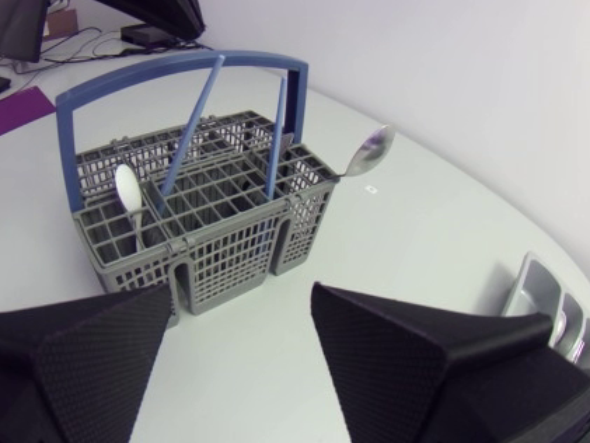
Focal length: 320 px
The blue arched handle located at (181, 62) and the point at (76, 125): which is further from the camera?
Of the blue arched handle located at (181, 62) and the point at (76, 125), the one with the larger depth is the point at (76, 125).

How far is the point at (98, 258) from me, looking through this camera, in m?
The z-distance from the camera to the point at (98, 258) is 0.175 m.

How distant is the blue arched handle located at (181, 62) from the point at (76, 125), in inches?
The point at (76, 125) and the blue arched handle located at (181, 62) are 18.2 in apart.

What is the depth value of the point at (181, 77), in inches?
In this image, the depth of the point at (181, 77) is roughly 28.0 in.

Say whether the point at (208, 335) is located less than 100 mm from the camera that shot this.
no

